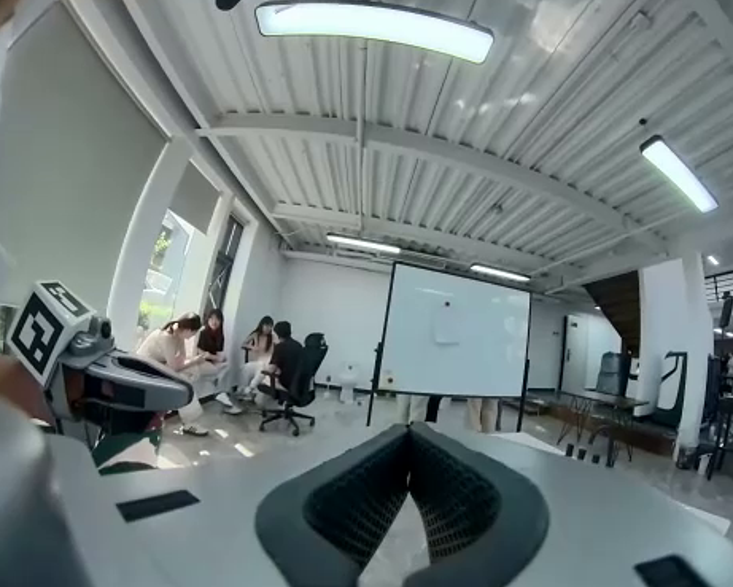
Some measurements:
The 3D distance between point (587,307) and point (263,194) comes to 6.96 m.
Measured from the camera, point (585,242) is 2.65 m away.
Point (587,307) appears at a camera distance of 4.25 m.
